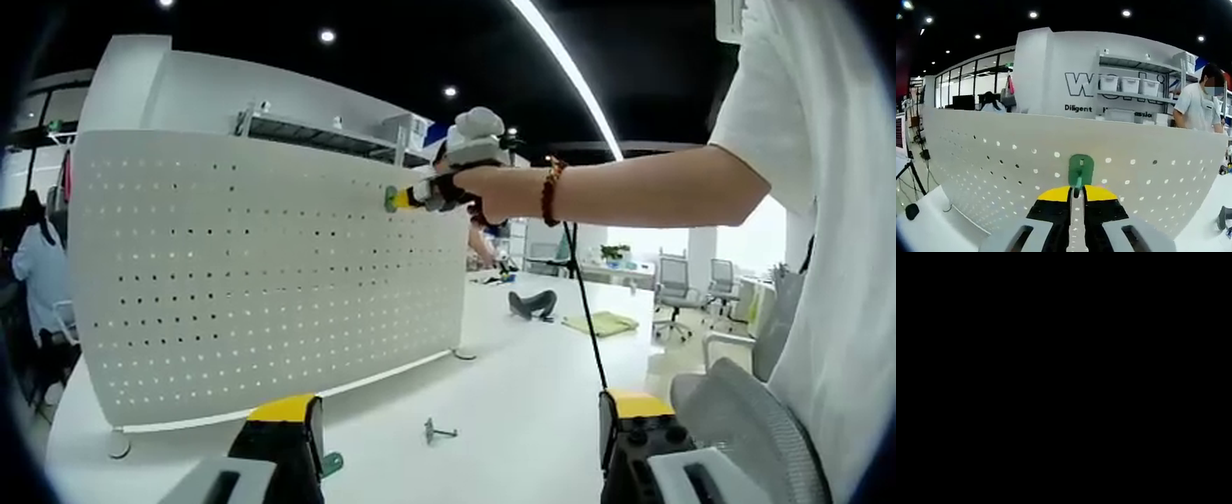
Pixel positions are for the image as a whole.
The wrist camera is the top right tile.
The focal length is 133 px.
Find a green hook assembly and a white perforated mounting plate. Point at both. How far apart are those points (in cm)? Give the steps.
Green hook assembly: at (1080, 169), depth: about 13.1 cm
White perforated mounting plate: at (998, 157), depth: about 14.8 cm
Difference in the image plane: about 10.5 cm
Depth difference = 14.8 - 13.1 = 1.7 cm
Total distance = sqrt(difference in the image plane^2 + depth difference^2) = sqrt(10.5^2 + 1.7^2) = 10.6 cm
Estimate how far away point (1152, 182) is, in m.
0.125
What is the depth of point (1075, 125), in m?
0.124
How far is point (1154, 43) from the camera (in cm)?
212.2
